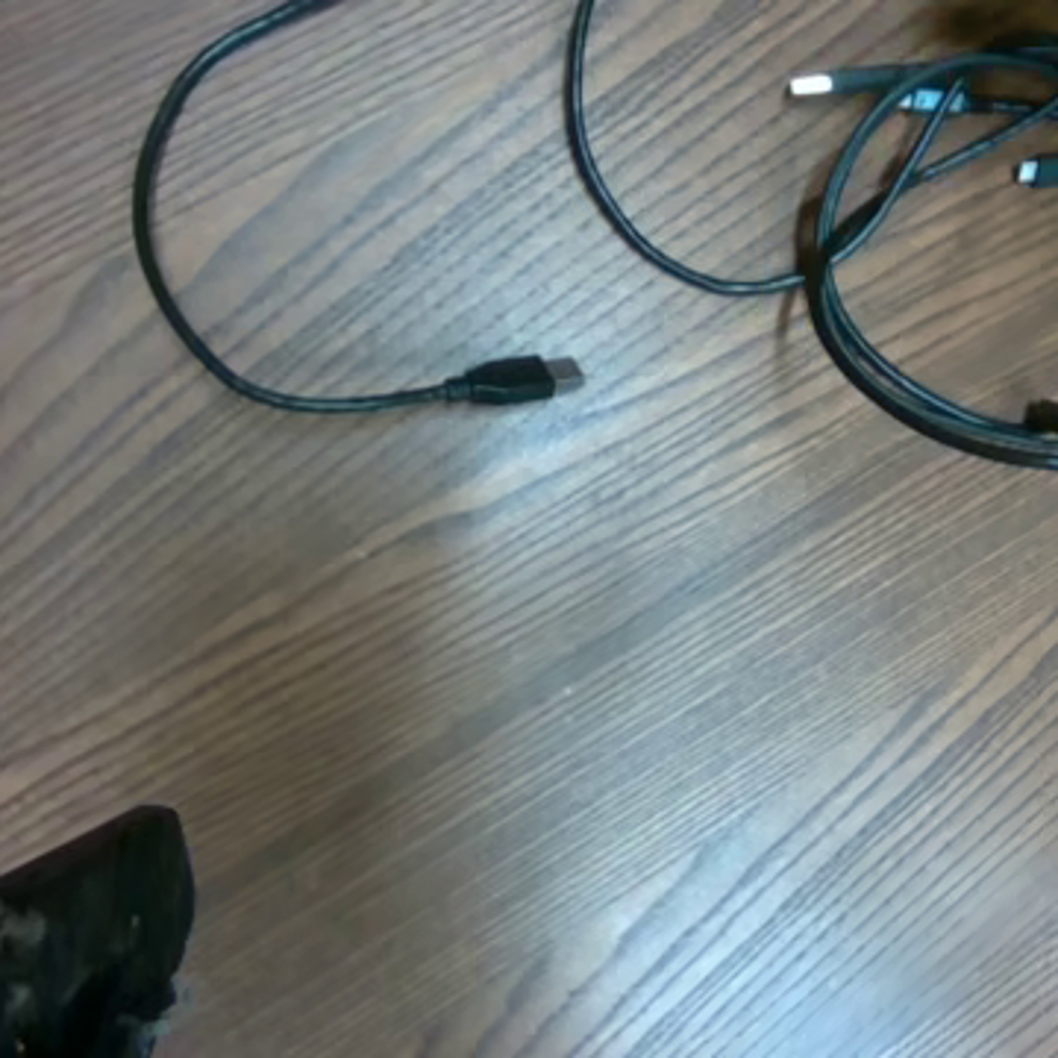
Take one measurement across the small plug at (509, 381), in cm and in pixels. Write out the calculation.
Real size ≈ 4.7 cm
Edges: (447, 388), (581, 373)
Size in pixels = √((581 - 447)² + (388 - 373)²) = 135 px
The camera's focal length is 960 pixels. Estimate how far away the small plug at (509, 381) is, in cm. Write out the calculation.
Depth = focal length × real size / size in pixels = 960 × 4.7 / 135 = 33.4 cm
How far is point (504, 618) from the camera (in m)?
0.342
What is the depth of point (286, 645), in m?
0.327
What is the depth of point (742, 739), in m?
0.364
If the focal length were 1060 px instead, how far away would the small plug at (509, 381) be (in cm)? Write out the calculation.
Depth = focal length × real size / size in pixels = 1060 × 4.7 / 135 = 36.9 cm
